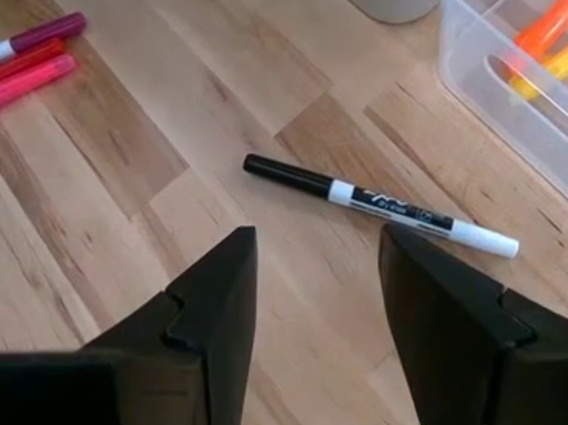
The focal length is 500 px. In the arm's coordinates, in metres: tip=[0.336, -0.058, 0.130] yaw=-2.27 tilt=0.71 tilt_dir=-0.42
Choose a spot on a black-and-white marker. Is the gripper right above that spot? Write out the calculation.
Black-and-white marker: at (383, 204)
Spot straight below the gripper: (364, 288)
Error right in the picture ≈ 0.012 m
Error up in the picture ≈ 0.039 m
Picture right, in the arm's axes = (cos(yaw), sin(yaw)) = (cos(-2.27), sin(-2.27)) = (-0.644, -0.765)
Picture up, in the arm's axes = (-sin(yaw), cos(yaw)) = (0.765, -0.644)
Move = error right × picture right + error up × picture up = 0.012 × (-0.644, -0.765) + 0.039 × (0.765, -0.644) = (0.022, -0.034) m
Goal = tip + move = (0.336, -0.058) + (0.022, -0.034) = (0.358, -0.092) m
Length of the move = √(0.022² + (-0.034)²) = 0.040 m
Lined up (within 0.02 m)? 0.040 ≥ 0.02, so no
